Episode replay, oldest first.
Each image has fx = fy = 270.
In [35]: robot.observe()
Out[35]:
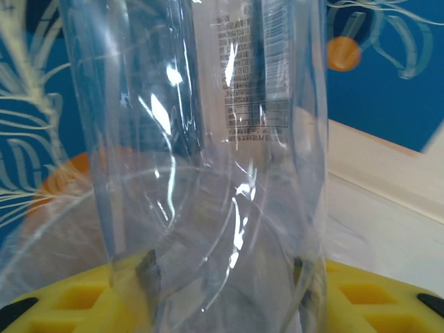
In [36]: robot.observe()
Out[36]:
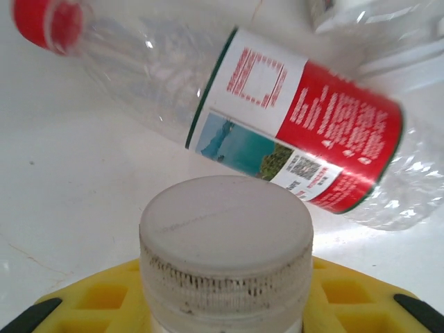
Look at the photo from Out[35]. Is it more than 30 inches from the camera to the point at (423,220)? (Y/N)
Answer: N
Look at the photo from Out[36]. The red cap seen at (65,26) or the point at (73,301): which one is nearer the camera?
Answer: point at (73,301)
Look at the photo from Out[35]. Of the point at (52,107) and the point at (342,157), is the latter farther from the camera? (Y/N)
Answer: Y
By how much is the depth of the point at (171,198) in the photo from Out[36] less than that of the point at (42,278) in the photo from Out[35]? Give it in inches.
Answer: 5.8
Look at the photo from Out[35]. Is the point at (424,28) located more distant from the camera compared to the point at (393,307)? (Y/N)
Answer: Y
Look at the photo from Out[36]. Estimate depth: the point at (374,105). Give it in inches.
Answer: 5.0
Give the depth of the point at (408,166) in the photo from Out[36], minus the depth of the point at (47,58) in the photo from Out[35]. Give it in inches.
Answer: -2.4
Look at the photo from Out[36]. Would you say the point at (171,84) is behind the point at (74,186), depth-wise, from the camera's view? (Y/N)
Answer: N
